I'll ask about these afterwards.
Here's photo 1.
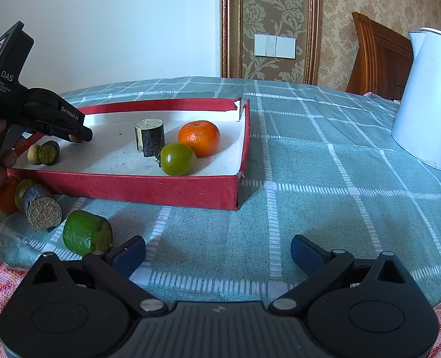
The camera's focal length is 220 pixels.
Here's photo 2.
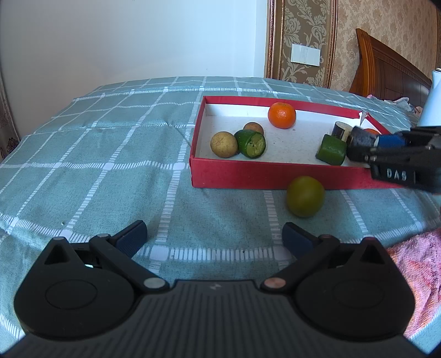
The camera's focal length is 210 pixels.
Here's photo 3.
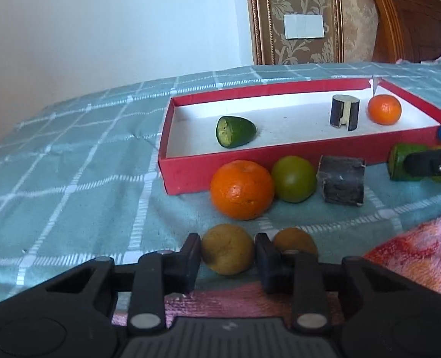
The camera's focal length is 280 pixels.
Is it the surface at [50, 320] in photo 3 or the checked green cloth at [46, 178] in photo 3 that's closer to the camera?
The surface at [50, 320] in photo 3
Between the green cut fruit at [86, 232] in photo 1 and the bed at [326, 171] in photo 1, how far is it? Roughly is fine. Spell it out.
Twenty-three centimetres
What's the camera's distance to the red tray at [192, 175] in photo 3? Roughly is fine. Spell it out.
Twenty-two centimetres
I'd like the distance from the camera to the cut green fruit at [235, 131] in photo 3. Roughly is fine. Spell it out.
Twenty-seven centimetres
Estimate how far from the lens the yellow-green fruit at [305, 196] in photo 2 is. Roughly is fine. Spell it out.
Fifteen centimetres
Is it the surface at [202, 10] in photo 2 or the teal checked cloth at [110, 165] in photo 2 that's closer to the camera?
The teal checked cloth at [110, 165] in photo 2
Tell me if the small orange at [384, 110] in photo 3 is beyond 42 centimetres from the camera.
No
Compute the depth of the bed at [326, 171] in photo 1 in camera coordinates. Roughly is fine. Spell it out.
Twenty-three centimetres
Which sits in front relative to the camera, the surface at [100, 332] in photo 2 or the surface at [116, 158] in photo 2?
The surface at [100, 332] in photo 2
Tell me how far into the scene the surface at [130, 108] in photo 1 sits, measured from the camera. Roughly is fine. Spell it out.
Thirty-two centimetres
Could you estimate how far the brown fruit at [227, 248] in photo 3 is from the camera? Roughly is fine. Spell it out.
Fourteen centimetres
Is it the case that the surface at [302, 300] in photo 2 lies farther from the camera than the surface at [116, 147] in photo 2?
No
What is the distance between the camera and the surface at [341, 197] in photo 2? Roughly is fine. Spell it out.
Eighteen centimetres
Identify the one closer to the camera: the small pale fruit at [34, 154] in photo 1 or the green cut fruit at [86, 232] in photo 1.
The green cut fruit
